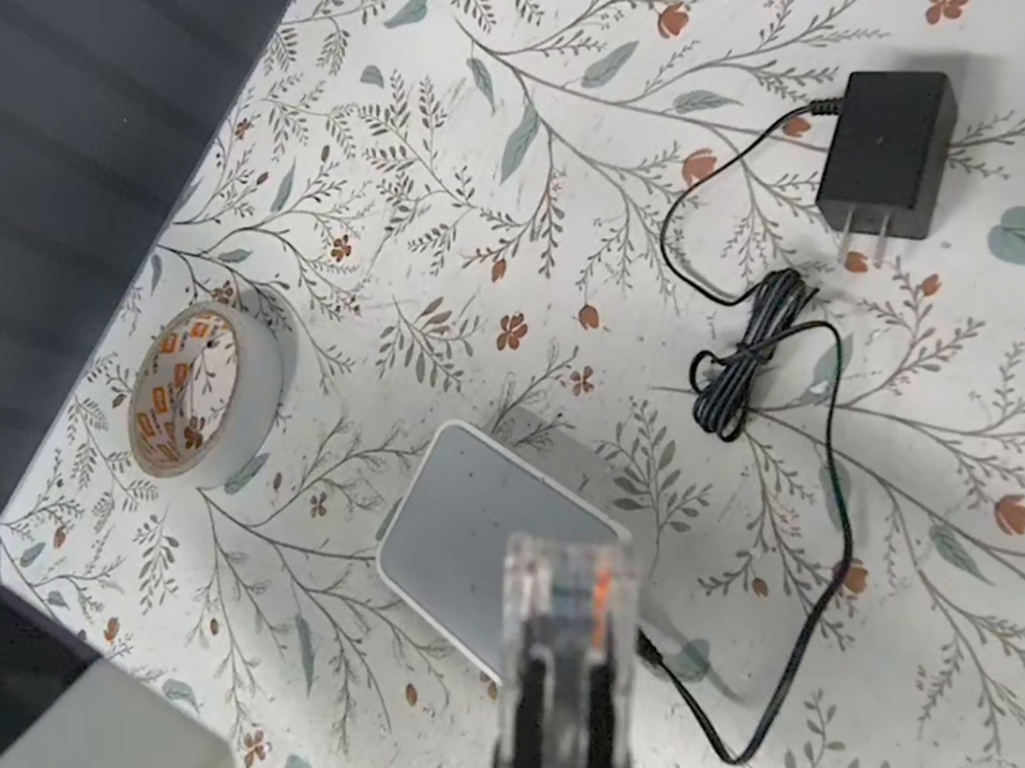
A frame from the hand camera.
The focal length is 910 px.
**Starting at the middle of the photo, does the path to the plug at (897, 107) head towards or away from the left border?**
away from

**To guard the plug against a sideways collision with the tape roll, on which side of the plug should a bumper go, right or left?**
left

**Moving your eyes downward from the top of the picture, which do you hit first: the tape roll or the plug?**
the plug

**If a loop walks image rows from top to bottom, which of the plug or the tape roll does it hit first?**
the plug

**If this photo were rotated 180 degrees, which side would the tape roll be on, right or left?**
right

